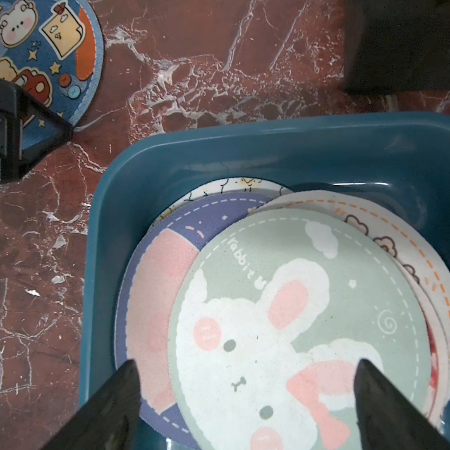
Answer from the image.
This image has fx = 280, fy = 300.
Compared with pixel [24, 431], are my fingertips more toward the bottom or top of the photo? Top
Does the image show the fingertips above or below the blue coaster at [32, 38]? Below
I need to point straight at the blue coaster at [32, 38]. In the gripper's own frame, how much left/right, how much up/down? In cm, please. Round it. left 22 and up 11
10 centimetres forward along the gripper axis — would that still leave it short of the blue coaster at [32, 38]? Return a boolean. True
